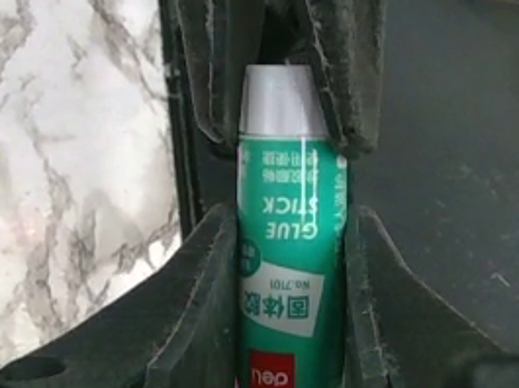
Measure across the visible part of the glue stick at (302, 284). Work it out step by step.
Real size ≈ 1.3 cm
Opposite edges: (241, 285), (341, 284)
Size in the image = √((341 - 241)² + (285 - 284)²) = 100 px
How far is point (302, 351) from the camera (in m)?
0.08
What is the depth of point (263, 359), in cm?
9.5
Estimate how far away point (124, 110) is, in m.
0.51
